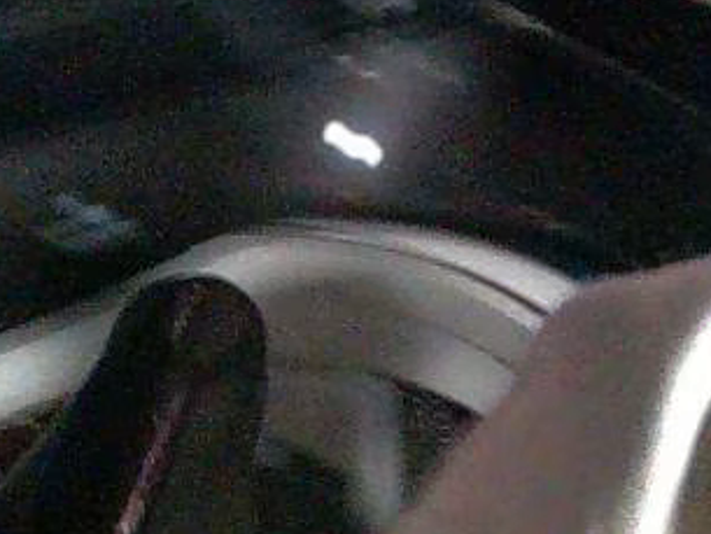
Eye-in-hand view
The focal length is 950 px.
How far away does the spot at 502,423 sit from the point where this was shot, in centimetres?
approx. 10.5 cm

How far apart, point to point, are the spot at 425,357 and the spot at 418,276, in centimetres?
approx. 5.8 cm

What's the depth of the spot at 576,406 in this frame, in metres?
approx. 0.096 m

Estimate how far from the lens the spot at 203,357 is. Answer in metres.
approx. 0.085 m

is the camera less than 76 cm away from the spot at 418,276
yep

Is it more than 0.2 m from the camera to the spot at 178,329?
nope

